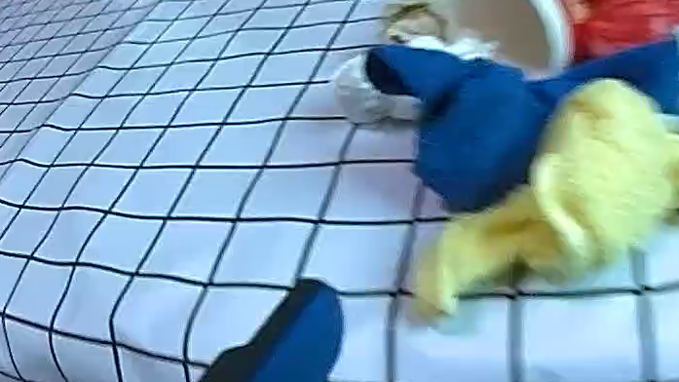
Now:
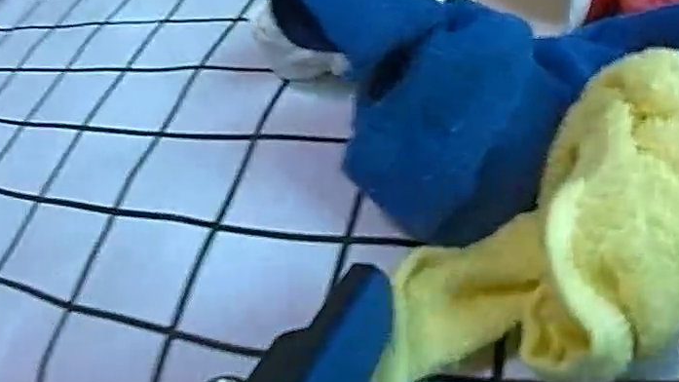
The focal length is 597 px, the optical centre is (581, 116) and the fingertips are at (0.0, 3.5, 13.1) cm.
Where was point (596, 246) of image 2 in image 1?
[564, 188]
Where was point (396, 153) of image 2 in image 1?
[446, 158]
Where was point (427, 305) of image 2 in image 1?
[464, 242]
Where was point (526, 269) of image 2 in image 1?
[524, 212]
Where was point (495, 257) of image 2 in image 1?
[507, 208]
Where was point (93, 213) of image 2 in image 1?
[217, 223]
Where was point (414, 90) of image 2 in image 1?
[454, 119]
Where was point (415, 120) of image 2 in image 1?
[456, 137]
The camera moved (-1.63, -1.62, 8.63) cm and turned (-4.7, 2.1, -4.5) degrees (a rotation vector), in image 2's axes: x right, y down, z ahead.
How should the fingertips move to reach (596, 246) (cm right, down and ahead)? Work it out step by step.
In image 1: (564, 188)
Lens distortion: small
With the camera's turn undone = (564, 188) rotated by (4.7, -2.1, 4.5) degrees = (539, 136)
Shift in y = 136 - 246 = -110 px
Pixels from centre = 136 - 116 = 20 px
Depth = (focal length * move down - pixels from centre * move ahead) / shift = (597 * (-1.62) - 20 * 8.63) / (-110) = (-967.14 - 172.6) / (-110) = -1139.74 / (-110) = 10.4 cm
Right of the camera = (x - centre x) * depth / focal length = (596 - 581) * 10.4 / 597 = 0.3 cm
Down from the camera = (y - centre y) * depth / focal length = (246 - 116) * 10.4 / 597 = 2.3 cm
From the fingertips = (right, down, depth) - fingertips = (0.3, 2.3, 10.4) - (0.0, 3.5, 13.1) = (0.3, -1.2, -2.7) cm
Would the fingertips close on that exact spot? no
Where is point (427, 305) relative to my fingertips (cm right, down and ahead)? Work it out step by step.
In image 1: (464, 242)
Lens distortion: large, but it mostly cancels out here
With the camera's turn undone = (464, 242) rotated by (4.7, -2.1, 4.5) degrees = (435, 182)
Shift in y = 182 - 305 = -123 px
Pixels from centre = 182 - 116 = 66 px
Depth = (focal length * move down - pixels from centre * move ahead) / shift = (597 * (-1.62) - 66 * 8.63) / (-123) = (-967.14 - 569.58) / (-123) = -1536.72 / (-123) = 12.5 cm
Right of the camera ≈ -3.4 cm
Down from the camera ≈ 4.2 cm
From the fingertips = (right, down, depth) - fingertips = (-3.4, 4.2, 12.5) - (0.0, 3.5, 13.1) = (-3.4, 0.7, -0.6) cm
Would the fingertips close on that exact spot? maybe
